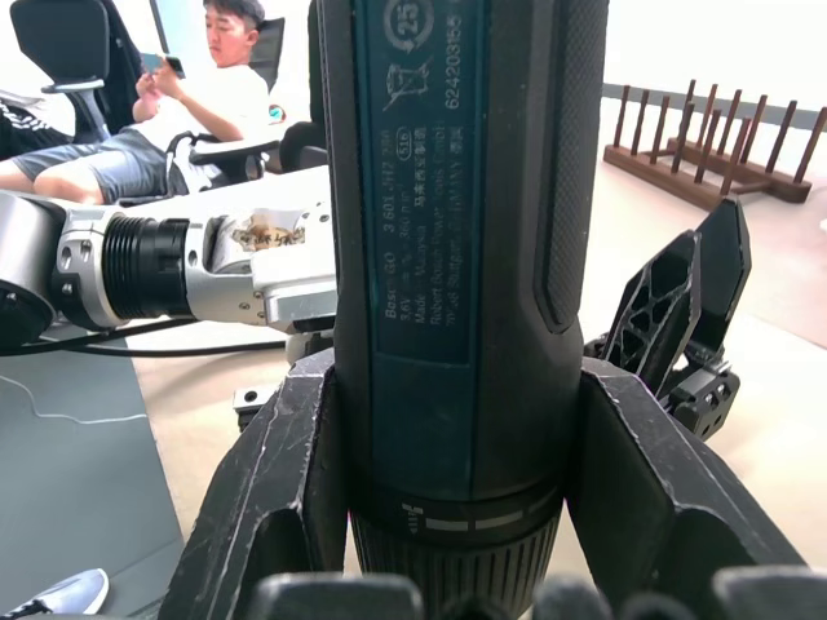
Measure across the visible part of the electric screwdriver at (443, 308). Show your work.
Physical size ≈ 3.3 cm
Endpoints: (337, 308), (578, 308)
Size in pixels = 578 − 337 = 241 px
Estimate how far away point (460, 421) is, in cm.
6.9
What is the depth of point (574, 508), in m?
0.084
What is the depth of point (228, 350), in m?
0.355
